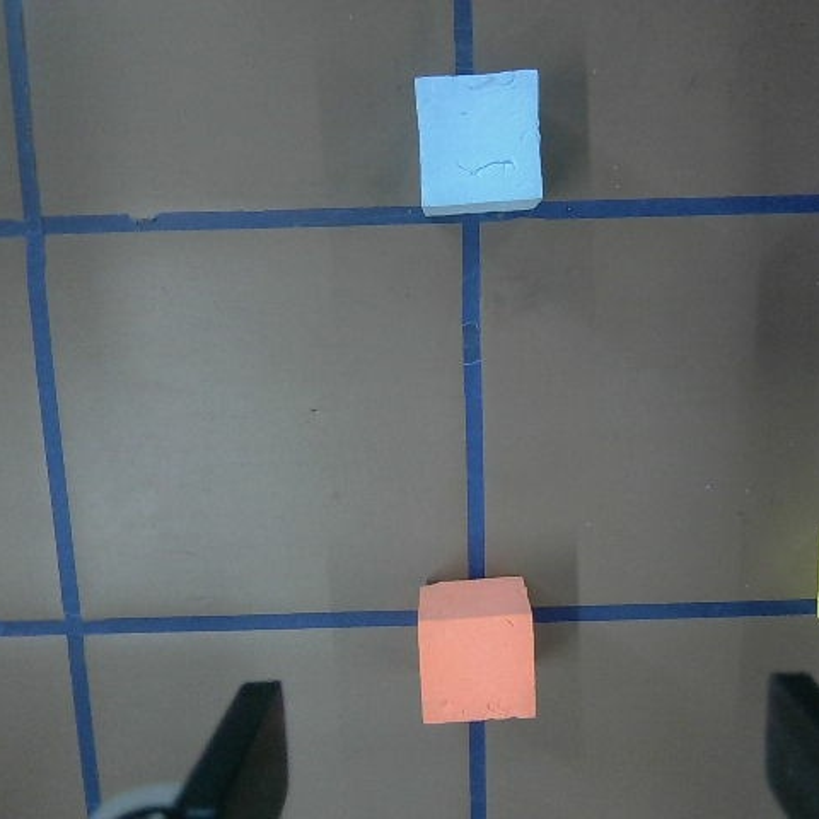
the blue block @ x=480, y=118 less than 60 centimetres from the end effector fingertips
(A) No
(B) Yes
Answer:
B
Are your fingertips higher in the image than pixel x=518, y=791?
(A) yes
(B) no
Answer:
A
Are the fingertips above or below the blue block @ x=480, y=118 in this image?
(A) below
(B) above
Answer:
A
